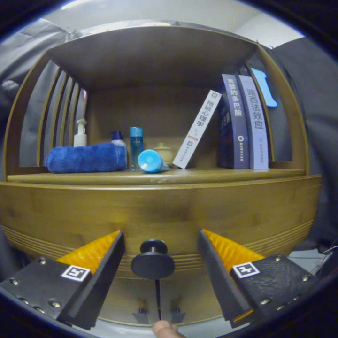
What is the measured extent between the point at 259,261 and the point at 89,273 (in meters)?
0.110

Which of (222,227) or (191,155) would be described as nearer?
(222,227)

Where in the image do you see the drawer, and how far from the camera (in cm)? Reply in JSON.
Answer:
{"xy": [157, 211], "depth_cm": 16.5}

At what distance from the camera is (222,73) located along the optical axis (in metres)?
0.414

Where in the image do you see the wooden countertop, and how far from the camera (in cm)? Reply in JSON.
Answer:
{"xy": [232, 176], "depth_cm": 18.9}

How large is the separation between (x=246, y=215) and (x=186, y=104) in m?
0.509

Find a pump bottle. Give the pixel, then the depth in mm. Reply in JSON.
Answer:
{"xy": [80, 133], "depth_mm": 419}

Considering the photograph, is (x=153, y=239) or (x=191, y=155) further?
(x=191, y=155)

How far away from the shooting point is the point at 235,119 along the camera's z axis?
0.985 ft

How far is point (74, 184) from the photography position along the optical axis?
0.556 feet

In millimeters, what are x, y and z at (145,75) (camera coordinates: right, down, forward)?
(-76, -380, 444)

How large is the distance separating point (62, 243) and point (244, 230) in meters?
0.257

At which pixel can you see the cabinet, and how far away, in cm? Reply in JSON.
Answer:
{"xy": [279, 216], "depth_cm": 18.3}

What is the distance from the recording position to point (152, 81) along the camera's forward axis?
1.615ft

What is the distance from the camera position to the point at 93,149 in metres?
0.282

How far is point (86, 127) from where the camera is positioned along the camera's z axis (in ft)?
1.651

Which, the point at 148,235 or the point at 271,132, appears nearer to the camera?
the point at 148,235

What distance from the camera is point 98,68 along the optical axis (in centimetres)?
34.6

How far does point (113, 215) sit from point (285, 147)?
85.3 centimetres

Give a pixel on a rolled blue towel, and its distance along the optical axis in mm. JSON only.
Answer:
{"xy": [86, 158], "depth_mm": 267}

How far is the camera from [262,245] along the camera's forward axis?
17.8 centimetres

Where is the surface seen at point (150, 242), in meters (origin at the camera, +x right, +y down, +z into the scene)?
(-0.020, 0.098, 0.159)
